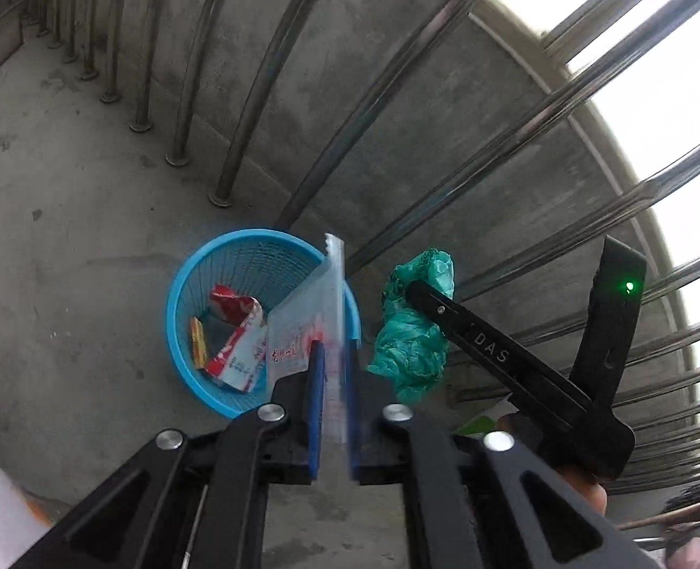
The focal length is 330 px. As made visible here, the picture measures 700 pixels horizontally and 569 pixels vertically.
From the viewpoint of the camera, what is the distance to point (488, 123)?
413 mm

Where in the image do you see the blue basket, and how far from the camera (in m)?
(179,319), 0.378 m

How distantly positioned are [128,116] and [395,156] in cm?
64.8

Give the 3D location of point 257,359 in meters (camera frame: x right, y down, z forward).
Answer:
(-0.144, 0.119, 0.492)

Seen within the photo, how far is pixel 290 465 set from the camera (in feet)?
0.21

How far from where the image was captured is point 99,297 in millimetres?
460

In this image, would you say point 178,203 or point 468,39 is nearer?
point 468,39

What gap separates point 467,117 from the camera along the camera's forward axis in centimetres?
42.0

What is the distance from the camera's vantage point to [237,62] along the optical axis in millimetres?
475

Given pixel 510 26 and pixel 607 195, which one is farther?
pixel 607 195

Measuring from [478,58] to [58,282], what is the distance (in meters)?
0.78

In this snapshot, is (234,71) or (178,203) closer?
(234,71)

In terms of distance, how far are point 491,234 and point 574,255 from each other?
0.16 meters

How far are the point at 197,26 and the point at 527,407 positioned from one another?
604 millimetres

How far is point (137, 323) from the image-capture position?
48.9 centimetres

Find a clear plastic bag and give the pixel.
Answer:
(312, 314)

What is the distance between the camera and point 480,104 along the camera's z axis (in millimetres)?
395

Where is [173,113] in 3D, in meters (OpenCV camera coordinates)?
(-0.434, -0.422, 0.643)

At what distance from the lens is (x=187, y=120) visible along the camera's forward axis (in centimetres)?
53.9
